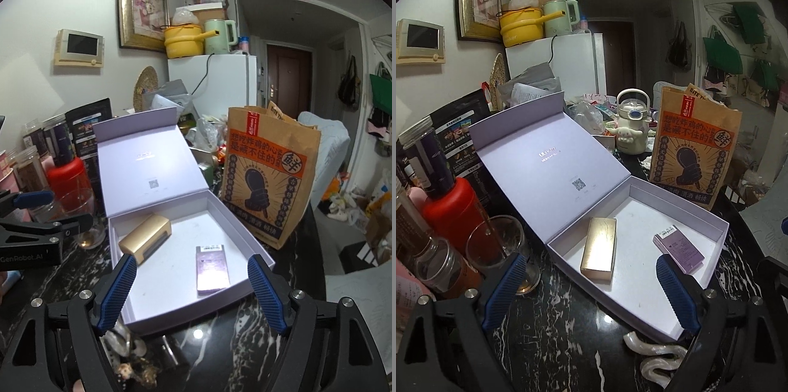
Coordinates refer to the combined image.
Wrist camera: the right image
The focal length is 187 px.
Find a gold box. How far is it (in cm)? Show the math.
Pixel: (599, 248)
Edge pixels: (584, 247), (614, 251)
Size in pixels = √((614 − 584)² + (251 − 247)²) = 30 px
True size ≈ 4.5 cm
Distance = focal length × true size ÷ size in pixels = 187 × 4.5 ÷ 30 = 28.1 cm
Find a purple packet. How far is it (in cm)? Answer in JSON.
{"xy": [678, 251], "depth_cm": 27.7}
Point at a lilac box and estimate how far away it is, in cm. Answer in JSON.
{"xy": [705, 255], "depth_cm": 27.8}
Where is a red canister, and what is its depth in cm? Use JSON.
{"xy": [450, 211], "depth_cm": 21.3}
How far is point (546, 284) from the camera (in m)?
0.277
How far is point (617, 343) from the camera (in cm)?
20.0
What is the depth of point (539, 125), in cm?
36.0
